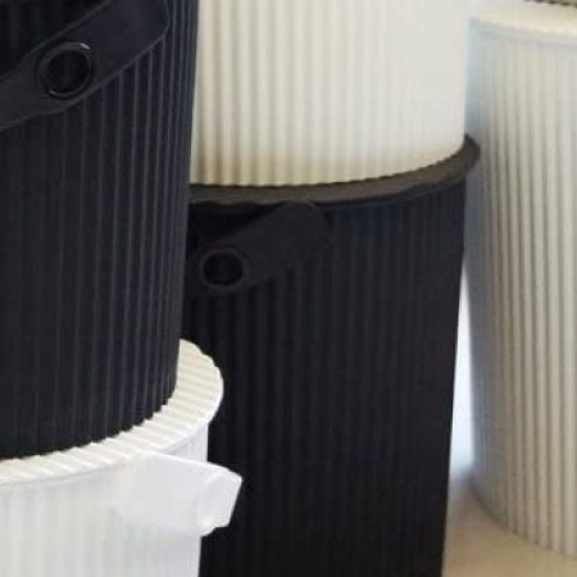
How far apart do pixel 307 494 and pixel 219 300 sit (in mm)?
144

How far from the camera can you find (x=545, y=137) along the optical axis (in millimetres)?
1457

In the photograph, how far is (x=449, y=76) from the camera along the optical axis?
139 cm

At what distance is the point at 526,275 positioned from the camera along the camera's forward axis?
1501 mm

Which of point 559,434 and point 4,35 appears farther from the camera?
point 559,434

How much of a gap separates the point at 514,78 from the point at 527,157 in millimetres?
56

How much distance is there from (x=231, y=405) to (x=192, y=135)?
195 mm

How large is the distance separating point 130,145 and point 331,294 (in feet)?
1.07

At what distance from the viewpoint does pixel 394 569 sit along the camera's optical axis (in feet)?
4.64

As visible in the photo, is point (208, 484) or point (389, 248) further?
point (389, 248)

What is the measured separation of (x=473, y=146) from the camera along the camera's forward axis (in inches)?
56.9

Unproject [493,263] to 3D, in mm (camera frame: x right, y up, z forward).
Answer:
(149, 18, 1528)

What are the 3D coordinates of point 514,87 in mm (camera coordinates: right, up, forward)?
(159, 141, 1467)

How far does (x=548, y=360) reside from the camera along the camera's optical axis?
1507 millimetres

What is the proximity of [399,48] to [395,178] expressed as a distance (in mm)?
84

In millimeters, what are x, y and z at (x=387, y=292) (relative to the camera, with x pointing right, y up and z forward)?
(64, -3, 1352)

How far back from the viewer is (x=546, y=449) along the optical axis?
1530mm

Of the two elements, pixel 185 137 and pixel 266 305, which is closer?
pixel 185 137

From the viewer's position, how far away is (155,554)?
1.08 metres

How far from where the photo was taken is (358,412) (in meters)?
1.37

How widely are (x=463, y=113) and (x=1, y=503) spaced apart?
0.53 meters
